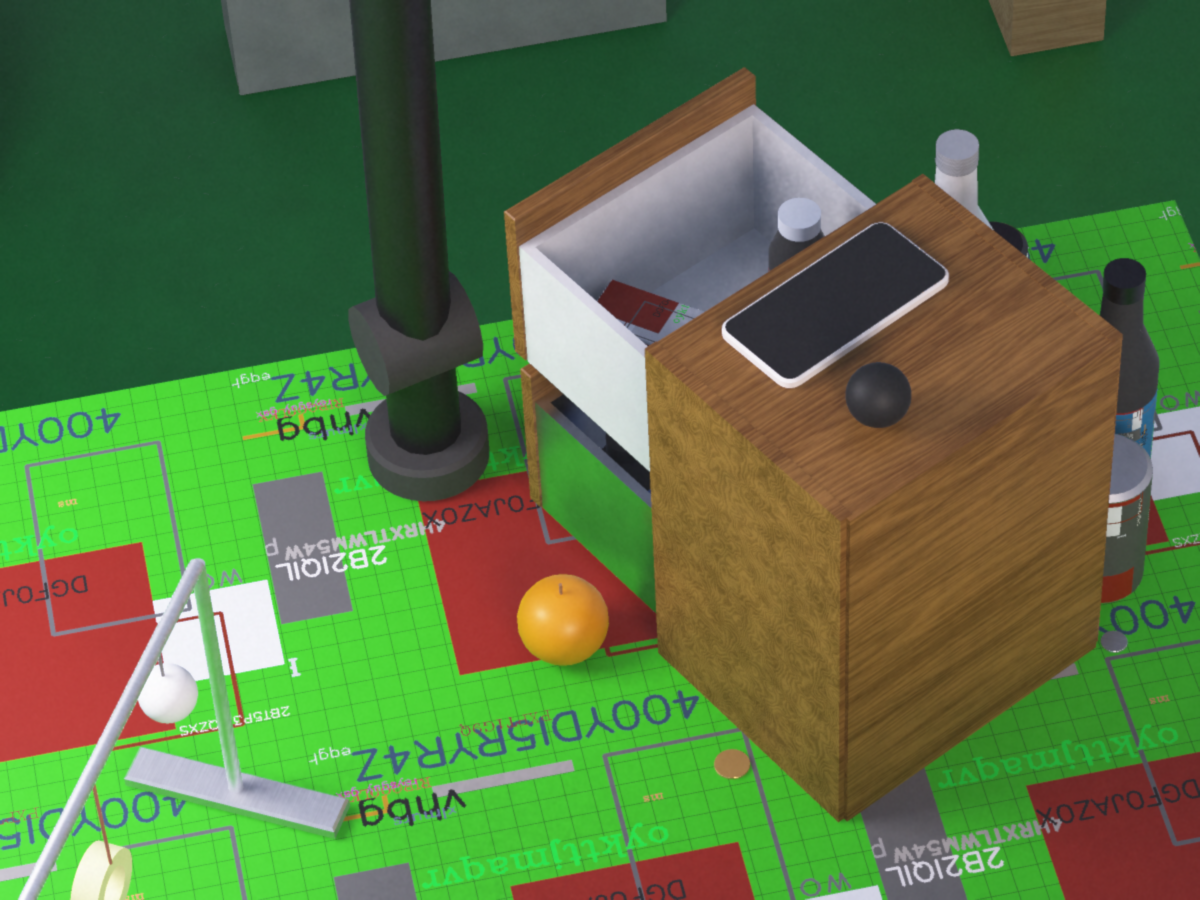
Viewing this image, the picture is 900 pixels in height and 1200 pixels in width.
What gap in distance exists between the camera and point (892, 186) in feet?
14.738

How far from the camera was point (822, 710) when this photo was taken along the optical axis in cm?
289.7

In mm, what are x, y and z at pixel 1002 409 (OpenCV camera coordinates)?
(264, -27, 2782)

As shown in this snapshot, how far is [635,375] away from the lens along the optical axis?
2905mm

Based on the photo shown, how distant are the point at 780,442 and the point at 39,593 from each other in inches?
25.84

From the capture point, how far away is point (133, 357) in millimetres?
4373

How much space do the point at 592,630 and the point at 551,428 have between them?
151 millimetres

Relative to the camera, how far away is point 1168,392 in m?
3.224

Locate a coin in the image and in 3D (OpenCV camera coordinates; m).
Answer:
(732, 764), at (0.094, 0.223, 3.007)

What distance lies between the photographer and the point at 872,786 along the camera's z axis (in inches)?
116.77

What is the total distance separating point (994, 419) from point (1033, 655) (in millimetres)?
289

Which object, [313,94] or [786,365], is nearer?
[786,365]

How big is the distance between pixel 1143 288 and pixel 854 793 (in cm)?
41.1

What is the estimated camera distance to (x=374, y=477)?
10.469 feet

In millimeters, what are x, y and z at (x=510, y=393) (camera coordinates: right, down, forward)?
(-69, -43, 3249)

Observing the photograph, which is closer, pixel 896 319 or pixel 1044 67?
pixel 896 319

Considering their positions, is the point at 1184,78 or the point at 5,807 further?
the point at 1184,78

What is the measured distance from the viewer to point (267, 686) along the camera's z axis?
3071 mm
